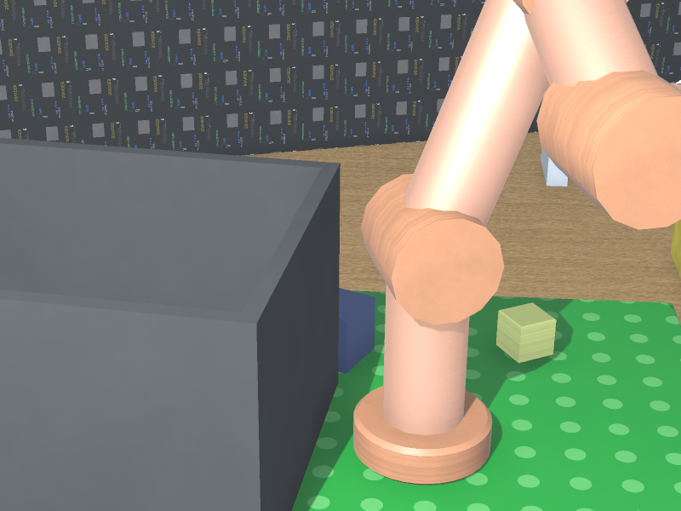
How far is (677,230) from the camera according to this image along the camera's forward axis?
3585 mm

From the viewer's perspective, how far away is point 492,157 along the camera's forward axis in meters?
0.942

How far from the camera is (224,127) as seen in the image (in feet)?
14.167

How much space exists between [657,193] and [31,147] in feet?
1.893

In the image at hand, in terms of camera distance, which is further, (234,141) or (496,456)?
(234,141)

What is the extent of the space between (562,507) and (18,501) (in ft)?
1.389

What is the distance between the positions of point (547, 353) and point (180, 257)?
1.217 feet

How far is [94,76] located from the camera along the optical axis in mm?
4133

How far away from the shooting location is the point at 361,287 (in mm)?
3451

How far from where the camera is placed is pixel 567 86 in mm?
838

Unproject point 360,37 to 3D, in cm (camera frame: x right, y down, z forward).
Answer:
(6.9, -74.7, 430.6)

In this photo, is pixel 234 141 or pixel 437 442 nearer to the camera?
pixel 437 442

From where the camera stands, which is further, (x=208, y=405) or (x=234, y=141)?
(x=234, y=141)

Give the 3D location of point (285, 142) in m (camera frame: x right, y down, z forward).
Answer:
(-0.193, -0.396, 4.398)

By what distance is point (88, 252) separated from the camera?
3.780ft

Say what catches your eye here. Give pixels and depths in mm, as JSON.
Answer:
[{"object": "block", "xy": [525, 332], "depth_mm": 1200}]

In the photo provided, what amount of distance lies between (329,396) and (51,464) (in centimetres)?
30.7

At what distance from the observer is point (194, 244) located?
1.128m
